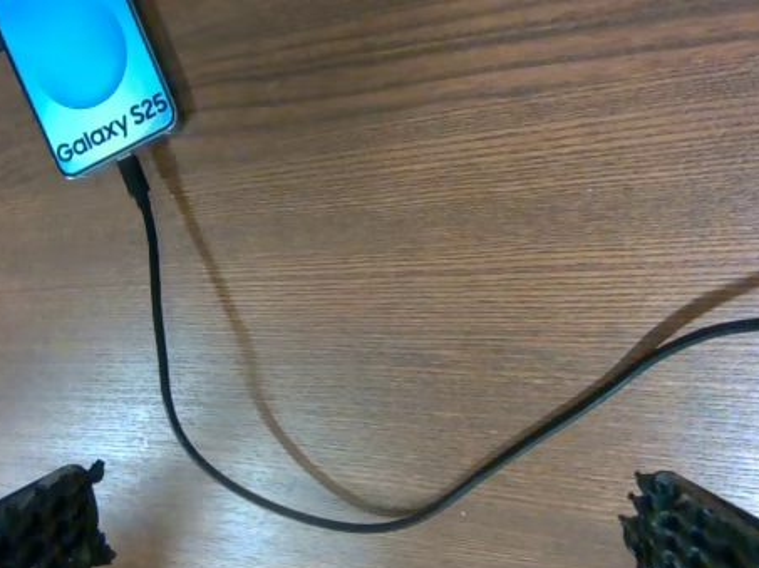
For a straight-on approach to the phone at (79, 47), shift the end effector 12.8 cm left and 7.4 cm up.
Along where the gripper points, the separation between its tips and the phone at (79, 47) is 19.7 cm.
